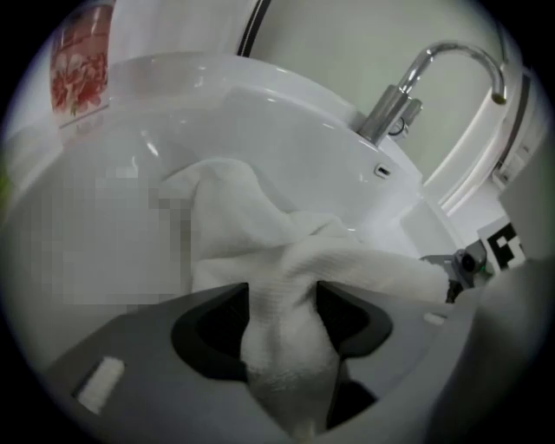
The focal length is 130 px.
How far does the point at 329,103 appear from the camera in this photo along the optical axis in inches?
6.24

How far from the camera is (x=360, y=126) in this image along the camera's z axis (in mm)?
176

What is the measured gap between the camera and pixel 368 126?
0.536 ft

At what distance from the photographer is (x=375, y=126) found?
0.515 ft
